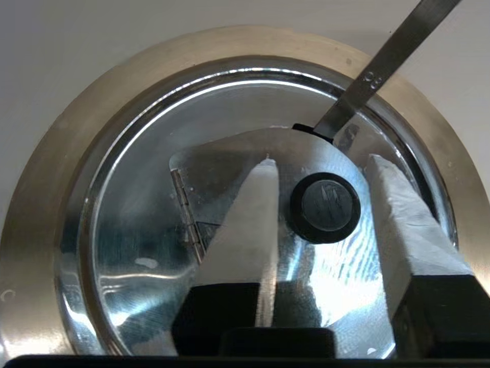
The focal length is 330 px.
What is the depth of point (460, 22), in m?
0.290
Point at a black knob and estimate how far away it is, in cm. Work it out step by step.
Position in the image: (325, 206)
Edge pixels: (289, 208), (360, 208)
Apparent span = 360 − 289 = 71 px
True span ≈ 4.3 cm
Distance = focal length × true span / apparent span = 330 × 4.3 / 71 = 20.0 cm
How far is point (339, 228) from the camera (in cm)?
19.5
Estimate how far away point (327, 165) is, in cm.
22.9
